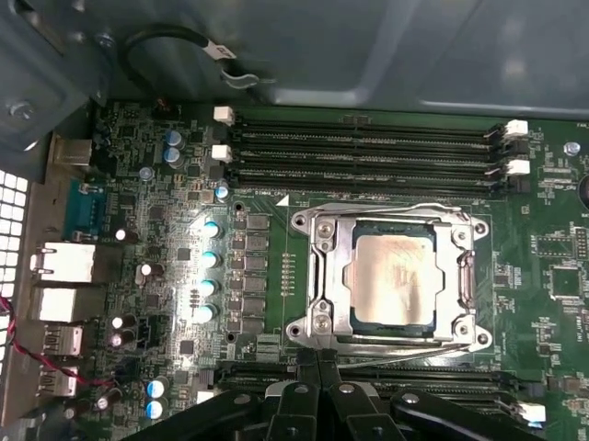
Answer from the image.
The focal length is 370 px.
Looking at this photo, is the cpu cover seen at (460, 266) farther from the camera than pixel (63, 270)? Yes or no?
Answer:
yes
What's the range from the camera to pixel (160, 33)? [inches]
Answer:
5.5 in
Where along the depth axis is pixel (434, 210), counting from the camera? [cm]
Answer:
18.9 cm
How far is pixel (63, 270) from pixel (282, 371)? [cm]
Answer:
10.9 cm
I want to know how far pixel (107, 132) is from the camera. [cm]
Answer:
19.3 cm
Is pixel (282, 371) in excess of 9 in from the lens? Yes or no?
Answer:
no
